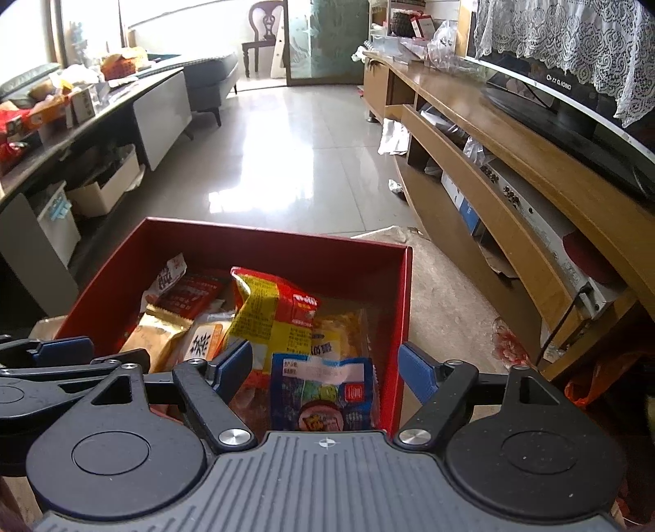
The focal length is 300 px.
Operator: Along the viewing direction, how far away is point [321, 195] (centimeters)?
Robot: approximately 94.1 cm
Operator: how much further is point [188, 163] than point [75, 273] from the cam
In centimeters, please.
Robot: approximately 62.2 cm
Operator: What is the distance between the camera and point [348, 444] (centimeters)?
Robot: approximately 5.5 cm
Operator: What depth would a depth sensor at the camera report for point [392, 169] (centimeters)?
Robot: approximately 107.0 cm
